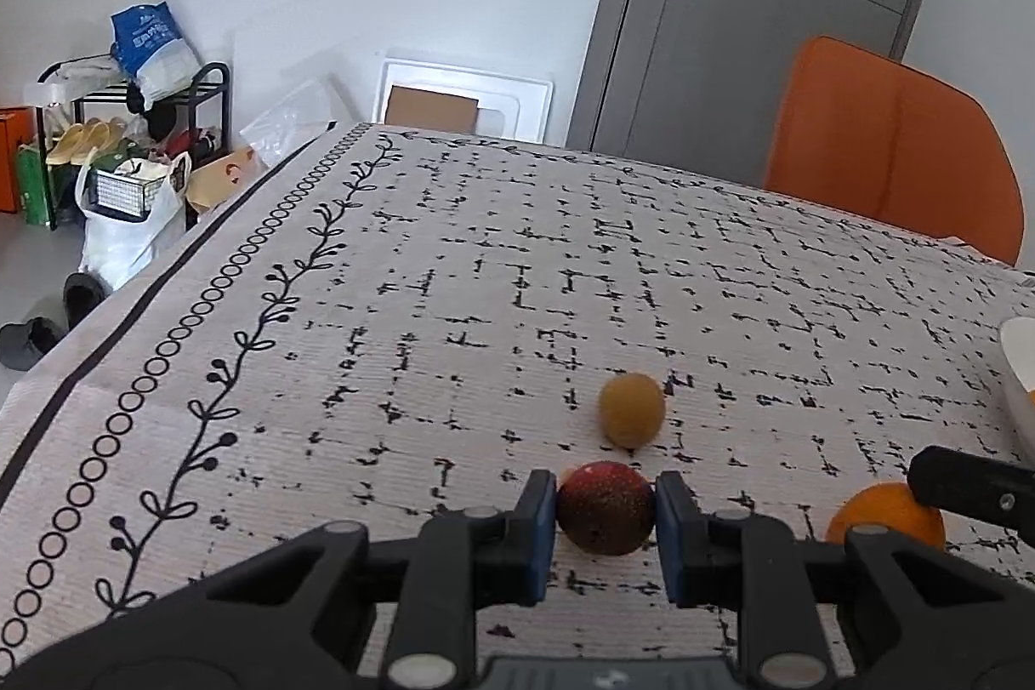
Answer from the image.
**If you covered the right half of this photo with your hand, would most of the shoe rack at pixel [139, 110] still be visible?**
yes

**If the dark red round fruit at pixel [605, 507] and the tan-brown round fruit at pixel [630, 407] were lined up directly in front of the lens without changing how far each is from it, which would stay fully visible, the dark red round fruit at pixel [605, 507] or the tan-brown round fruit at pixel [630, 407]?**
the dark red round fruit

